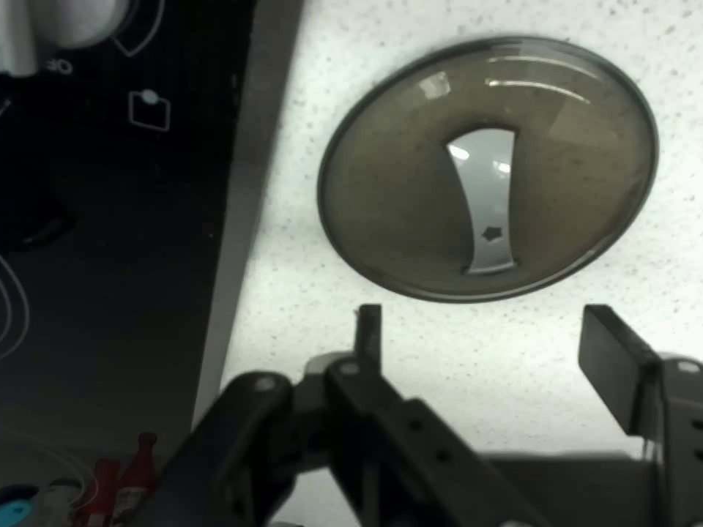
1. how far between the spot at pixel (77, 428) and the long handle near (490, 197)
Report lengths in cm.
27 centimetres
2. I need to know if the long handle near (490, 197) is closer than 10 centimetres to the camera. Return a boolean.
false
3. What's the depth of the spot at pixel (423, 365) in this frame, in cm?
27 centimetres
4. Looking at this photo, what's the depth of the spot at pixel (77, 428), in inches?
12 inches
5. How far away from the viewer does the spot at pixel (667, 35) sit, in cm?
14 centimetres
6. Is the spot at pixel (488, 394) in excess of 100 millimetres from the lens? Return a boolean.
true
